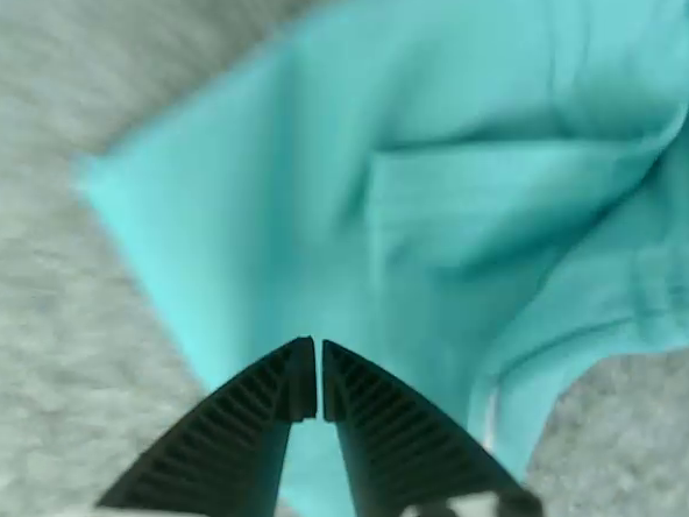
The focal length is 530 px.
<question>what is distance between the point at (242, 356) and the point at (92, 280)
I need it in inches. Leave out the unit.</question>
<answer>1.8</answer>
<question>the point at (371, 370) or the point at (242, 356) nearer to camera</question>
<answer>point at (371, 370)</answer>
<question>Length of the straight line joining the point at (140, 401) and the point at (9, 314) in inches? Leave out the unit.</question>
<answer>1.7</answer>
<question>From where this photo was taken, how far away is the point at (92, 280) in inches? Leave out the unit.</question>
<answer>5.7</answer>
<question>distance from camera to the point at (9, 314) in inches? Leave out the unit.</question>
<answer>5.7</answer>
<question>Please tell me the depth of the point at (119, 427) as seen from the camera. I need it in inches. Leave out the unit.</question>
<answer>6.2</answer>
<question>How far into the scene is the point at (27, 355), counting from the camera in inches? Leave out the unit.</question>
<answer>5.9</answer>
<question>Estimate the true distance between the point at (119, 427) and the point at (27, 355). I need it in inches. Leave out the unit.</question>
<answer>1.3</answer>
